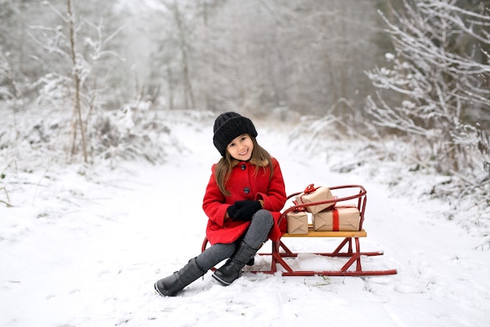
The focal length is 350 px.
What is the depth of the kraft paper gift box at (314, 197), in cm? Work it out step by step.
Edge pixels: (298, 204), (329, 187)
Physical span: about 30.2 cm
Apparent span = sqrt((329 - 298)^2 + (204 - 187)^2) = 35 px
Depth = focal length * physical span / apparent span = 350 * 30.2 / 35 = 302.0 cm
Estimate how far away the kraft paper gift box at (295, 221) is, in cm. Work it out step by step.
Edge pixels: (297, 211), (297, 234)
Physical span: about 19.5 cm
Apparent span = 234 - 211 = 23 px
Depth = focal length * physical span / apparent span = 350 * 19.5 / 23 = 296.7 cm
